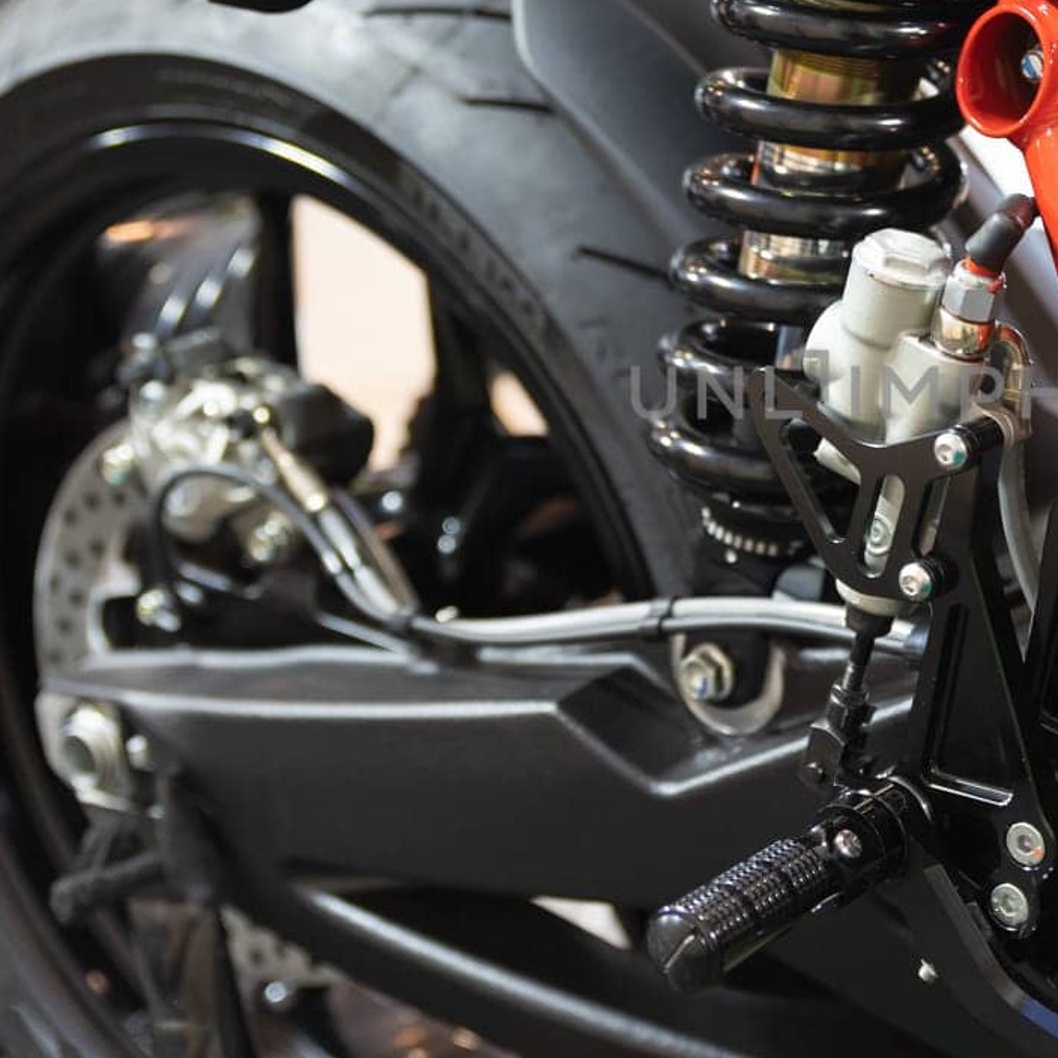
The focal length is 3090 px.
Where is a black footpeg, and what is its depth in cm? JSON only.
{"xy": [782, 887], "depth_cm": 102.4}
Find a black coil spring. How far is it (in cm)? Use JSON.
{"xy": [825, 208], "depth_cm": 109.1}
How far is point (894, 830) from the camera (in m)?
1.046
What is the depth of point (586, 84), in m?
1.205
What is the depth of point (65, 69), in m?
1.328
